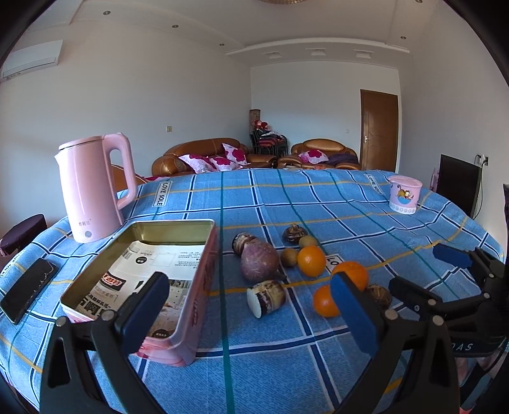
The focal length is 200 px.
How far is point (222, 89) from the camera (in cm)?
322.6
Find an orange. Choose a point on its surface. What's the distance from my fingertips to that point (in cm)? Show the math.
Where the fingertips would meet: at (248, 268), depth: about 13.1 cm
Orange: at (311, 260), depth: about 21.6 cm
Forward = object depth - fingertip depth = 21.6 - 13.1 = 8.5 cm
Right of the fingertips: about 7.4 cm
Down from the fingertips: about 1.6 cm
Total distance = sqrt(forward^2 + right^2 + down^2) = sqrt(8.5^2 + 7.4^2 + 1.6^2) = 11.4 cm
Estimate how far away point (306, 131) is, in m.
3.891
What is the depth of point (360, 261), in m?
0.243
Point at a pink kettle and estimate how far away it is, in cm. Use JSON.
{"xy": [92, 206], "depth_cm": 30.0}
